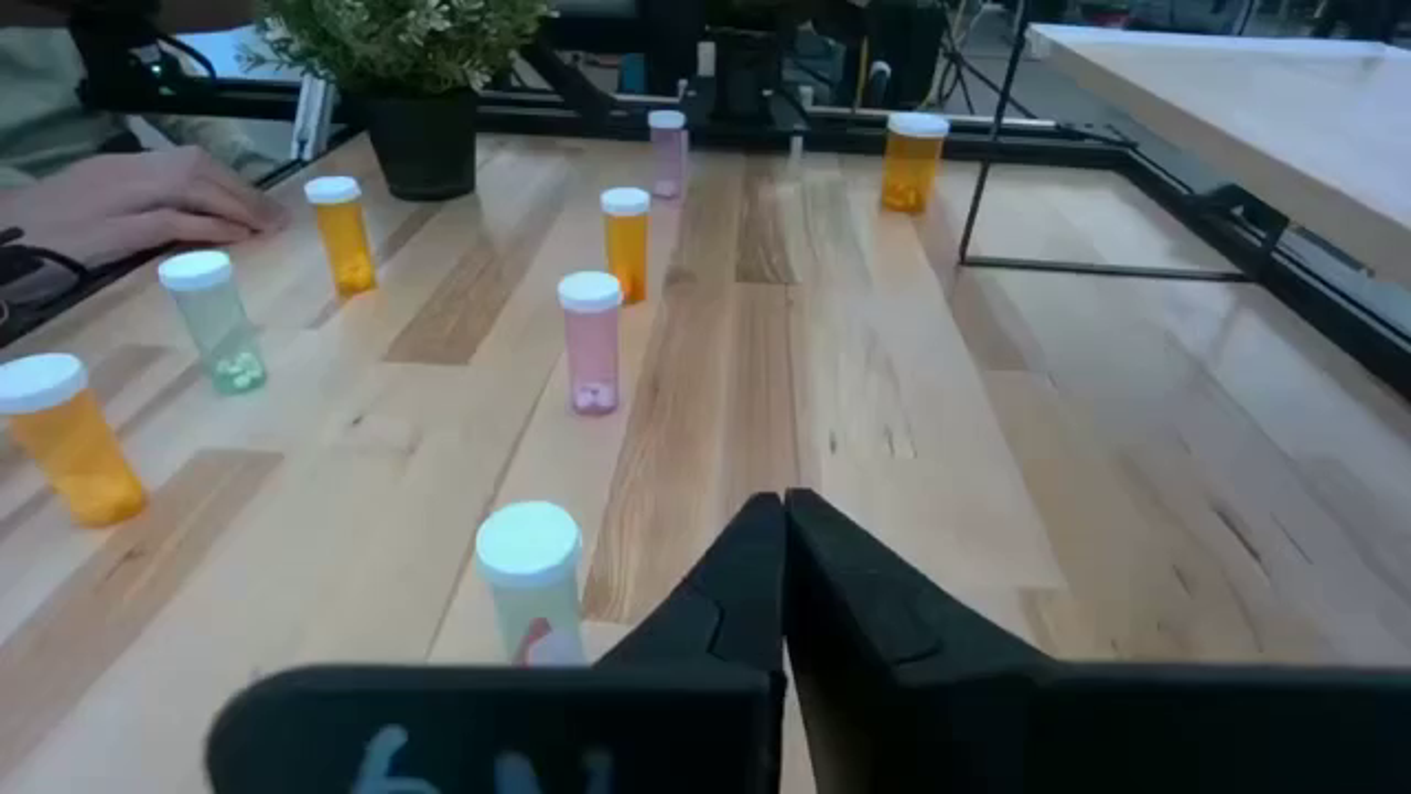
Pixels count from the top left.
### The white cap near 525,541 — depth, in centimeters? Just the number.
18.5

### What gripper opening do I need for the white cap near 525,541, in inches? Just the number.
1.1

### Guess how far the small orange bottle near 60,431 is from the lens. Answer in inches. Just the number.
9.3

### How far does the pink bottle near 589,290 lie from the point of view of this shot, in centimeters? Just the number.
30.1

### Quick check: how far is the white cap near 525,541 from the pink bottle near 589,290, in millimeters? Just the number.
143

